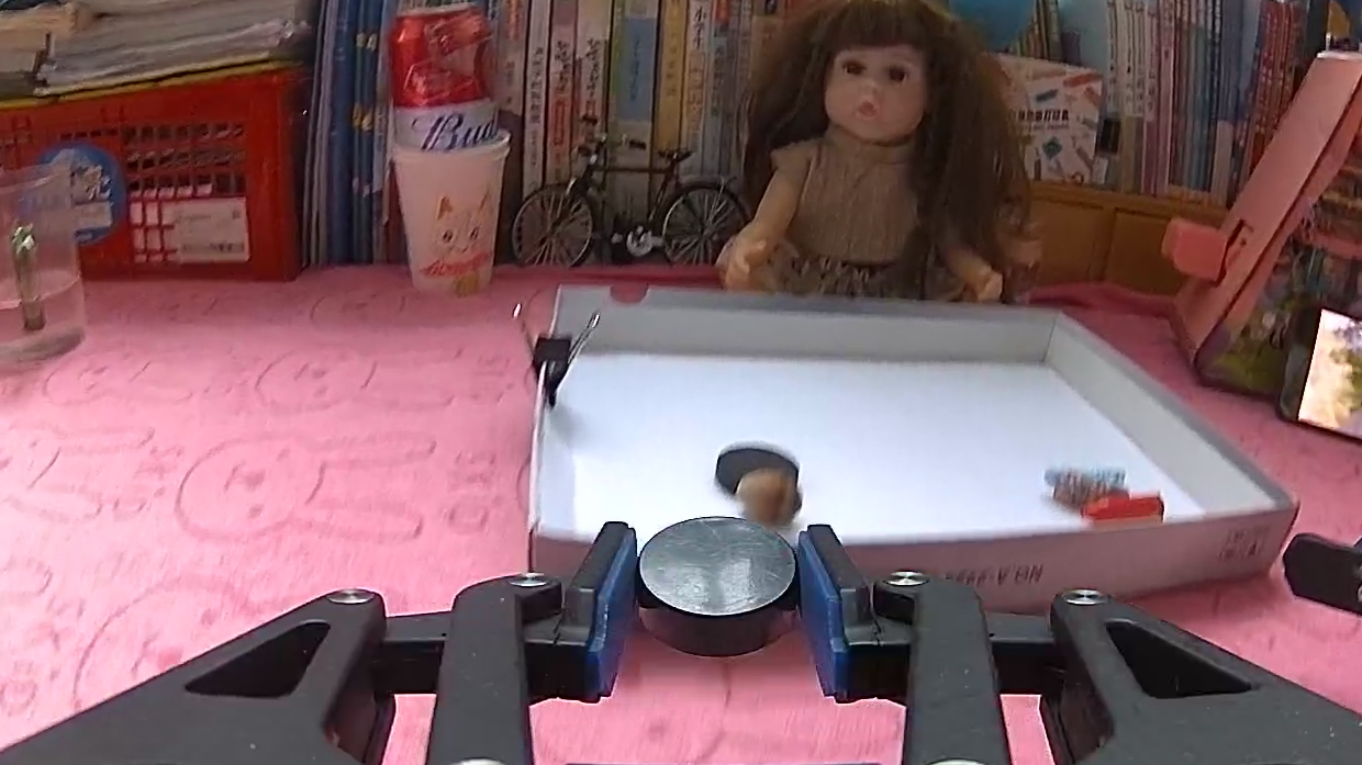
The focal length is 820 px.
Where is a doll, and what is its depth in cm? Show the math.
Location: (883, 161)
Endpoints: (748, 135), (1016, 148)
Apparent size = sqrt((1016 - 748)**2 + (148 - 135)**2) = 268 px
Real size ~ 18.0 cm
Distance from the camera = focal length * real size / apparent size = 820 * 18.0 / 268 = 55.1 cm
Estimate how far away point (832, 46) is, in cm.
48.9
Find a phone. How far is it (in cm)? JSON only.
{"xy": [1360, 380], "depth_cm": 41.9}
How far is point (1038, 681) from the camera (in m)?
0.093
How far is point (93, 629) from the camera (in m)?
0.194
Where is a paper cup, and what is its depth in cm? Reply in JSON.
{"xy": [450, 191], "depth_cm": 48.0}
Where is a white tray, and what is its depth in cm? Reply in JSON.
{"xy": [926, 419], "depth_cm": 40.3}
